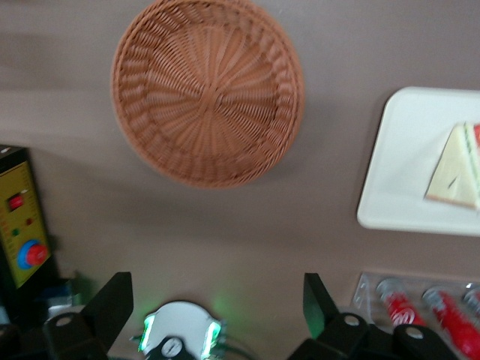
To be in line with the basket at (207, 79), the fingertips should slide 4cm left.
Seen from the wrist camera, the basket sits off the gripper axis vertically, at 17cm up.
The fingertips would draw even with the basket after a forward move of 34cm.
